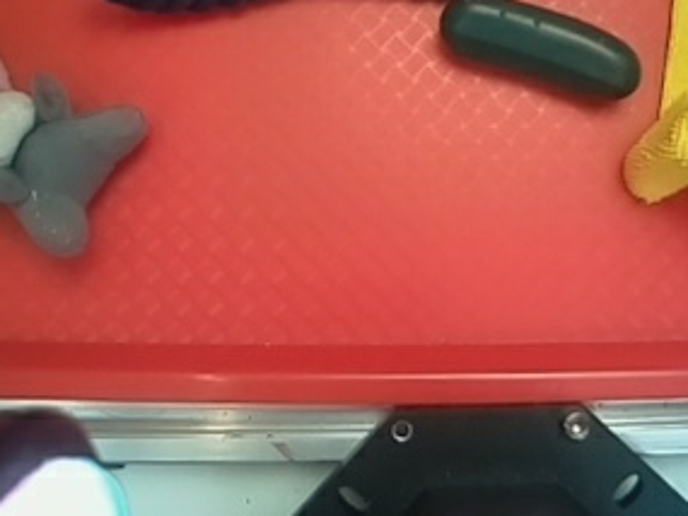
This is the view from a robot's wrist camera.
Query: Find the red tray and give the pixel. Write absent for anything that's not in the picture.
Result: [392, 278]
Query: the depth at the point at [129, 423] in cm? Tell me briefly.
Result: Close to 29.9 cm.
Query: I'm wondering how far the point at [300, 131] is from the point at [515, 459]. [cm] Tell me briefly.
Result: Roughly 13.5 cm in a straight line.
